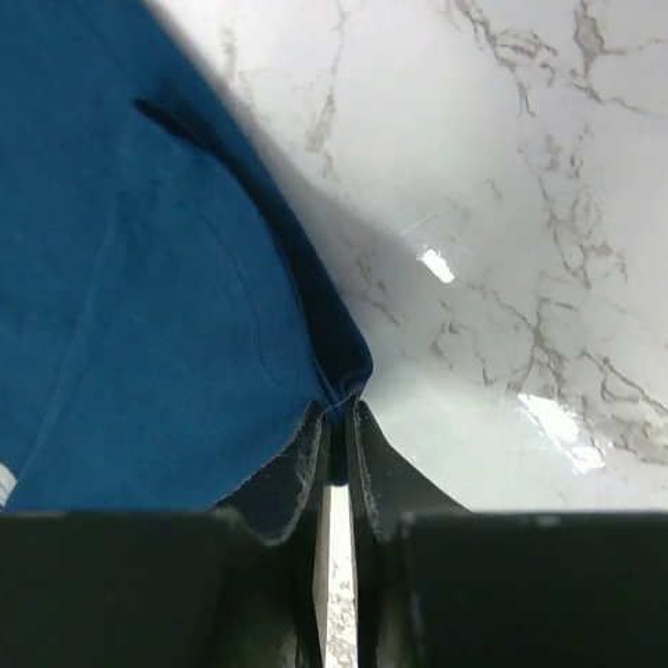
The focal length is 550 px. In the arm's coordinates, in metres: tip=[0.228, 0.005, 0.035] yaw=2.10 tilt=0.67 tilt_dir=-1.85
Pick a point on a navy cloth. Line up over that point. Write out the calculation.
Navy cloth: pixel (128, 323)
Where the gripper would land: (376, 376)
Error right in the image ≈ -0.104 m
Error up in the image ≈ -0.001 m
Image right, in the arm's axes = (cos(yaw), sin(yaw)) = (cos(2.10), sin(2.10)) = (-0.505, 0.863)
Image up, in the arm's axes = (-sin(yaw), cos(yaw)) = (-0.863, -0.505)
Move = error right × image right + error up × image up = -0.104 × (-0.505, 0.863) + (-0.001) × (-0.863, -0.505) = (0.053, -0.089) m
Goal = tip + move = (0.228, 0.005) + (0.053, -0.089) = (0.281, -0.084) m
Length of the move = √(0.053² + (-0.089)²) = 0.104 m
Lined up before the move (within 0.02 m)? 0.104 ≥ 0.02, so no
